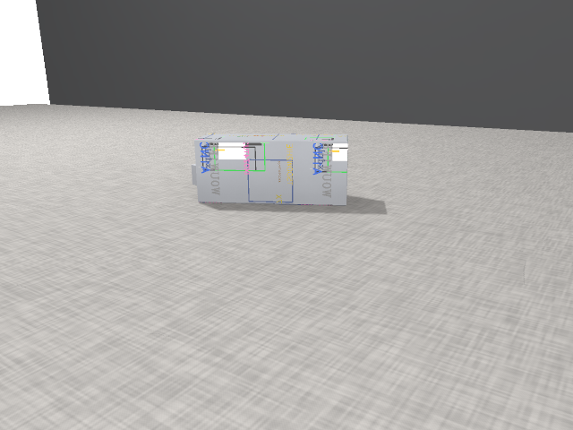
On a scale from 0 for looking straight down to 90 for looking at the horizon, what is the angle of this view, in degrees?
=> Approx. 74°
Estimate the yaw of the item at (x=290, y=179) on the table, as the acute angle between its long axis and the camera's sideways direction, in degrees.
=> Approx. 7°
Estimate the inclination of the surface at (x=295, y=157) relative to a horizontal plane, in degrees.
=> Approx. 90°
